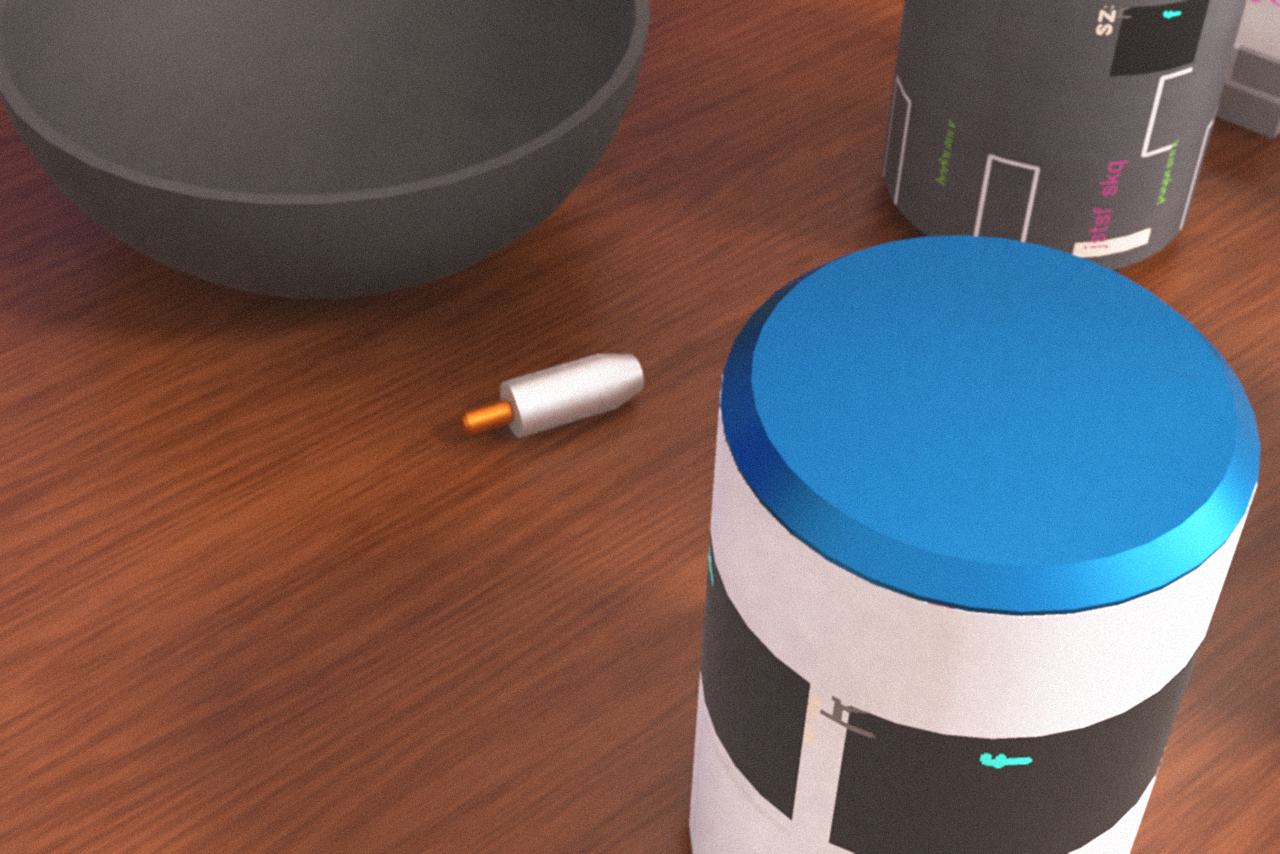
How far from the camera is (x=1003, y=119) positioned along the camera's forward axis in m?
0.43

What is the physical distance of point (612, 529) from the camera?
1.308 feet

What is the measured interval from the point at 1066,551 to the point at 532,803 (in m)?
0.14

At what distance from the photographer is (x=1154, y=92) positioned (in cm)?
41.8

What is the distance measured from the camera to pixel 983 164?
0.44 metres

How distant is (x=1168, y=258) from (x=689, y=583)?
6.13 inches

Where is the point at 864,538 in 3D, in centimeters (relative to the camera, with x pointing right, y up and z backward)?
(2.9, -1.4, -25.0)

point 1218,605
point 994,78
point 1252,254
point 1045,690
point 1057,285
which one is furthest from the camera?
point 1252,254

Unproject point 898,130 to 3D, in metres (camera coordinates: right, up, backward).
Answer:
(0.060, 0.069, -0.458)

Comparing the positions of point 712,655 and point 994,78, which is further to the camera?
point 994,78

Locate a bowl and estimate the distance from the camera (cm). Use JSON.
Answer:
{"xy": [319, 127], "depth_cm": 48.8}

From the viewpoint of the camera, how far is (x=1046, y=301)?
0.927ft

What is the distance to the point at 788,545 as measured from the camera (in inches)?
10.11

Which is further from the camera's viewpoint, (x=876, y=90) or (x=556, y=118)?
(x=876, y=90)

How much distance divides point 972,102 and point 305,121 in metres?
0.17

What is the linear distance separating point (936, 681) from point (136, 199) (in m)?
0.21

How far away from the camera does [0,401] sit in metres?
0.42

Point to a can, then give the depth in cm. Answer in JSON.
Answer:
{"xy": [959, 554], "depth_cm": 24.7}

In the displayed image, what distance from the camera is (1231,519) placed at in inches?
10.11
